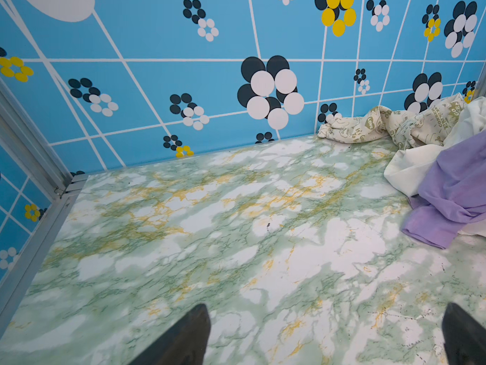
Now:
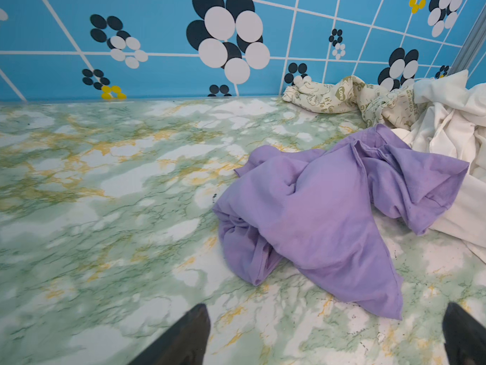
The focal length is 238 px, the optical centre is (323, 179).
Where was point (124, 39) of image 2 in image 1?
[192, 108]
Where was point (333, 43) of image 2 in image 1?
[358, 81]
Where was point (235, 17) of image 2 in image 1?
[273, 76]
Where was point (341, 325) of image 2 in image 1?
[395, 337]
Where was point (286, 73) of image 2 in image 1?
[319, 113]
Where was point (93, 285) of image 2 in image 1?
[181, 304]
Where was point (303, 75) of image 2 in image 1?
[333, 113]
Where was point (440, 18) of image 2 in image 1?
[457, 40]
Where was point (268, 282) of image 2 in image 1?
[321, 298]
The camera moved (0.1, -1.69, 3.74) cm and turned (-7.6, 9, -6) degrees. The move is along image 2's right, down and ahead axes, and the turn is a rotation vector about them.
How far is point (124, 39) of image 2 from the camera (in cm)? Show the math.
In image 1: (192, 108)
Lens distortion: small, but non-square pixels can throw off triangulation
Depth by eye ≈ 42.8 cm
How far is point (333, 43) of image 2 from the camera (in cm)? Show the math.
In image 1: (358, 81)
Lens distortion: small, but non-square pixels can throw off triangulation
Depth by eye ≈ 59.8 cm
